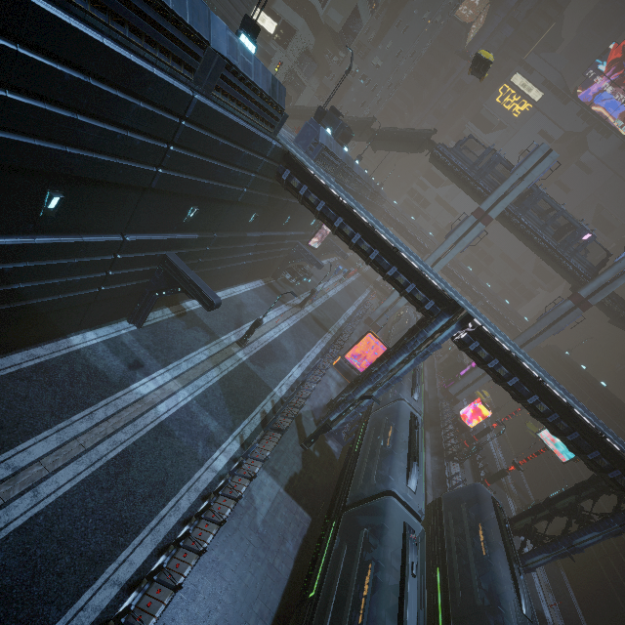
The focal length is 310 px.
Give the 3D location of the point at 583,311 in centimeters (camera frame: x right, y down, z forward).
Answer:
(2962, -16, 3416)

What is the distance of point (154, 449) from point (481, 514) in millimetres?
20220

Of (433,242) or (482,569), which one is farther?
(433,242)

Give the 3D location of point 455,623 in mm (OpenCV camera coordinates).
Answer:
(6724, 14619, 14688)

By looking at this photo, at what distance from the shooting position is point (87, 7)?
6.96 meters

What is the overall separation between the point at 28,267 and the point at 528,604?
23638 millimetres

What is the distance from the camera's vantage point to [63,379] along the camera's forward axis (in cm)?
1304

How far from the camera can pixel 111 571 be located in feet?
32.4

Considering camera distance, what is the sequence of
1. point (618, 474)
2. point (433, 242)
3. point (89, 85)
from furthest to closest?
1. point (433, 242)
2. point (618, 474)
3. point (89, 85)

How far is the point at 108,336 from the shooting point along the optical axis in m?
15.9

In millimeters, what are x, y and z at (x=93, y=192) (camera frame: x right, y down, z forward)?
(-7125, -3888, 10156)

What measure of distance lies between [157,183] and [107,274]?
4.73 meters

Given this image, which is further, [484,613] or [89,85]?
[484,613]

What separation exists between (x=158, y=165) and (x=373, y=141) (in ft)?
112

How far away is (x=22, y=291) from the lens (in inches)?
416

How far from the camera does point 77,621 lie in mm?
8734

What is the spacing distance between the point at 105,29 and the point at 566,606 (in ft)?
140

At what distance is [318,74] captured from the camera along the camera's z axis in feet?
158

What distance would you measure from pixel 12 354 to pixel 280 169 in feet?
49.3

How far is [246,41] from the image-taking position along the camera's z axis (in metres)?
12.7

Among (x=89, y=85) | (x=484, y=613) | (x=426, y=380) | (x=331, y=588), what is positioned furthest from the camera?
(x=426, y=380)

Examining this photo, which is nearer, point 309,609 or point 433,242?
point 309,609

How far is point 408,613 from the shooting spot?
9391 millimetres
